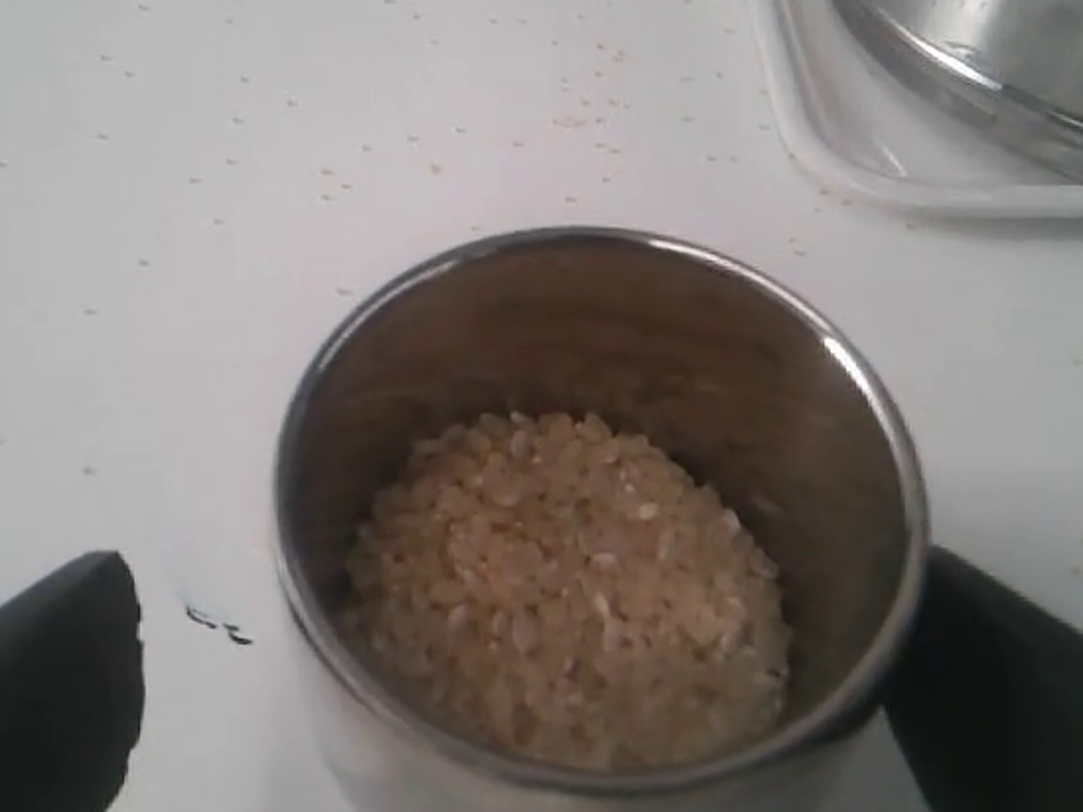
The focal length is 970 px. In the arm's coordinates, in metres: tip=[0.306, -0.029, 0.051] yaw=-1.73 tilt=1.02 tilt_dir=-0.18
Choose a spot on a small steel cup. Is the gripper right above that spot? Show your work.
Small steel cup: pixel (646, 332)
Where the gripper would land: (508, 638)
Error right in the picture ≈ 0.019 m
Error up in the picture ≈ 0.035 m
Picture right, in the arm's axes = (cos(yaw), sin(yaw)) = (cos(-1.73), sin(-1.73)) = (-0.159, -0.987)
Picture up, in the arm's axes = (-sin(yaw), cos(yaw)) = (0.987, -0.159)
Move = error right · picture right + error up · picture up = 0.019 · (-0.159, -0.987) + 0.035 · (0.987, -0.159) = (0.032, -0.024) m
New position = tip + move = (0.306, -0.029) + (0.032, -0.024) = (0.338, -0.053) m
Length of the move = √(0.032² + (-0.024)²) = 0.040 m
Lined up (within 0.02 m)? 0.040 ≥ 0.02, so no
